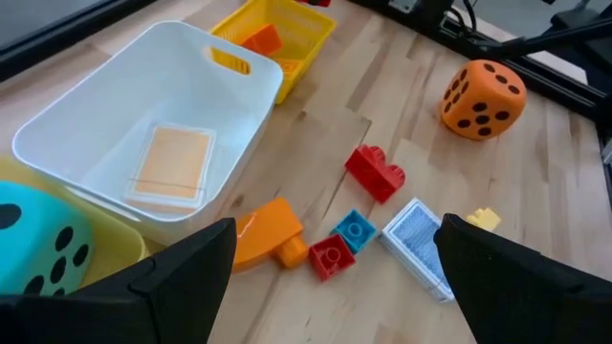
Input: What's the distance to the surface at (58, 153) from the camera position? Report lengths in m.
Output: Roughly 0.251 m from the viewpoint.
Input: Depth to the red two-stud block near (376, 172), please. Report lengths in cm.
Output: 33.5 cm from the camera.
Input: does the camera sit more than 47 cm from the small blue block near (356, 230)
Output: No.
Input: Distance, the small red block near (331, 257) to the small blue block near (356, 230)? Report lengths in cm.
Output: I get 3.7 cm.
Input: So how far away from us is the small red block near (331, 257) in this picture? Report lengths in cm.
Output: It's roughly 29.0 cm from the lens.
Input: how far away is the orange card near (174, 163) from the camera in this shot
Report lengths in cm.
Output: Estimated at 29.1 cm.
